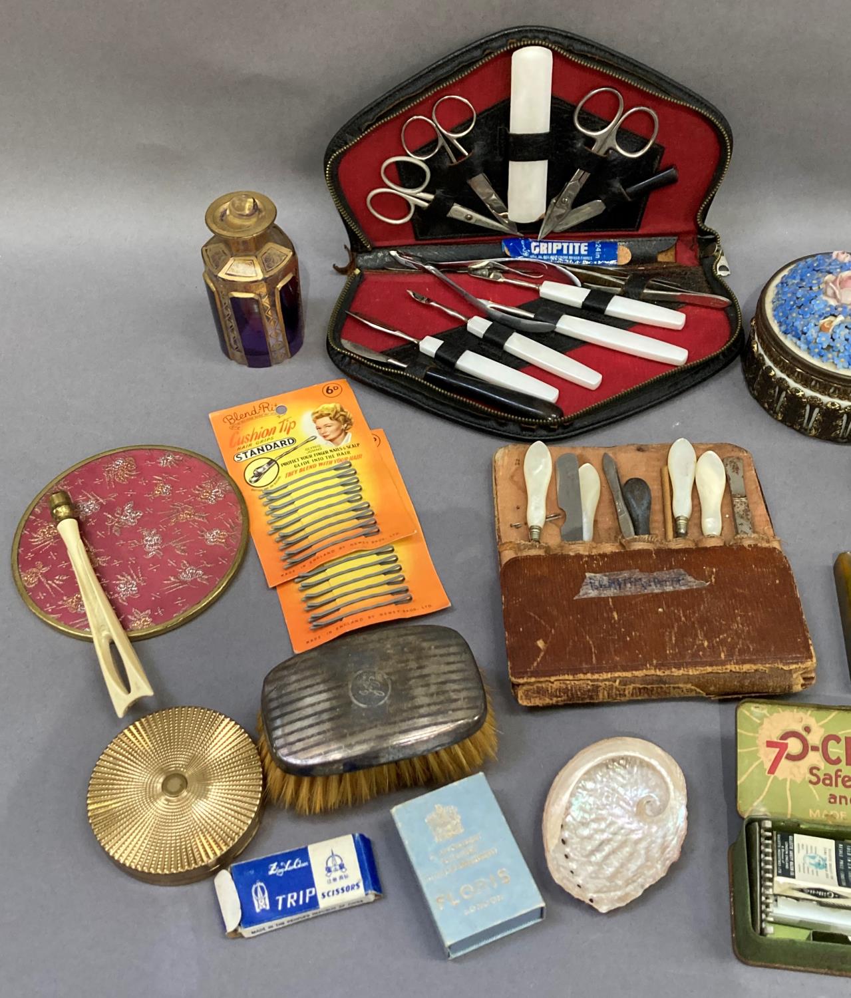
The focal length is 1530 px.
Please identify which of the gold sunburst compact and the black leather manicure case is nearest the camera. gold sunburst compact
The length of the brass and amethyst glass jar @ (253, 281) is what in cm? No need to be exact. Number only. 8
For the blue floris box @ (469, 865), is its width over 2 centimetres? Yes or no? Yes.
